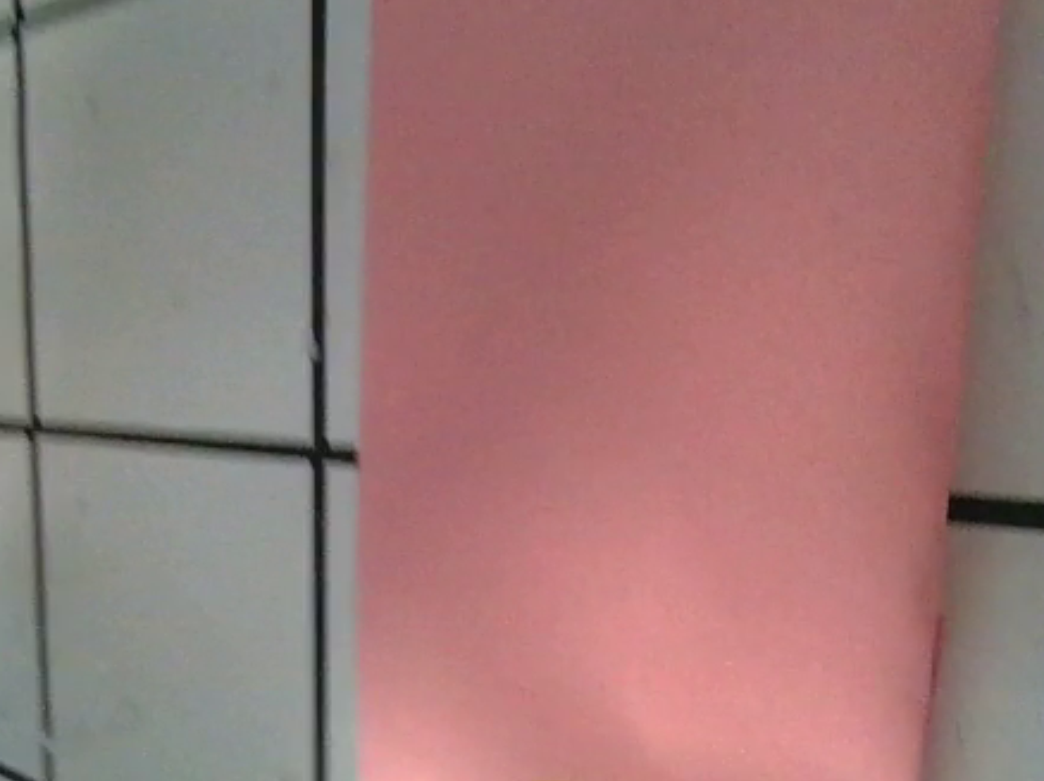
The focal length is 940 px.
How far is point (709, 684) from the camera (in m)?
0.143
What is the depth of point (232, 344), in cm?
19.7
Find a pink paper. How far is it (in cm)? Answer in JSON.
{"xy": [680, 141], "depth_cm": 13.7}
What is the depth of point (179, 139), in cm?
20.0
